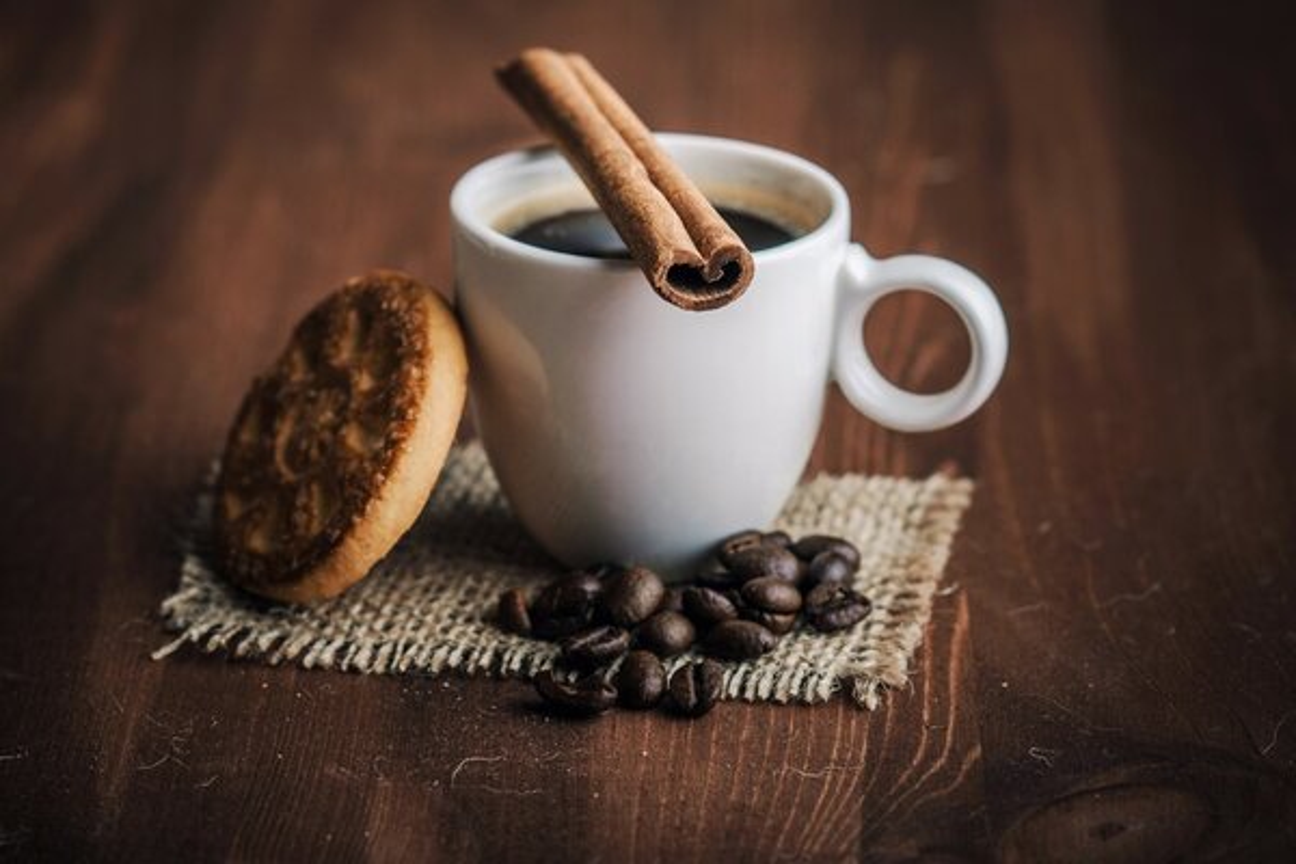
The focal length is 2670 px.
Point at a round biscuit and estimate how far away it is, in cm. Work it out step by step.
Position in the image: (340, 439)
Edge pixels: (262, 595), (422, 288)
Apparent size = √((422 - 262)² + (595 - 288)²) = 346 px
Physical size ≈ 5.4 cm
Depth = focal length · physical size / apparent size = 2670 · 5.4 / 346 = 41.7 cm
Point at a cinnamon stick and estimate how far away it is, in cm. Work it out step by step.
Position in the image: (631, 180)
Edge pixels: (525, 50), (731, 301)
Apparent size = √((731 - 525)² + (301 - 50)²) = 325 px
Physical size ≈ 5.0 cm
Depth = focal length · physical size / apparent size = 2670 · 5.0 / 325 = 41.1 cm
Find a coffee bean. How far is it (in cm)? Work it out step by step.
Position in the image: (575, 694)
Edge pixels: (536, 687), (614, 700)
Apparent size = √((614 - 536)² + (700 - 687)²) = 79 px
Physical size ≈ 1.2 cm
Depth = focal length · physical size / apparent size = 2670 · 1.2 / 79 = 40.6 cm
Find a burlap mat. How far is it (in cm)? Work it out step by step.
Position in the image: (497, 554)
Edge pixels: (167, 612), (938, 573)
Apparent size = √((938 - 167)² + (612 - 573)²) = 772 px
Physical size ≈ 12.3 cm
Depth = focal length · physical size / apparent size = 2670 · 12.3 / 772 = 42.5 cm
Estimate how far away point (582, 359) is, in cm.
40.9
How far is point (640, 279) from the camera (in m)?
0.402
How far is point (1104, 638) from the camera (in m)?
0.419
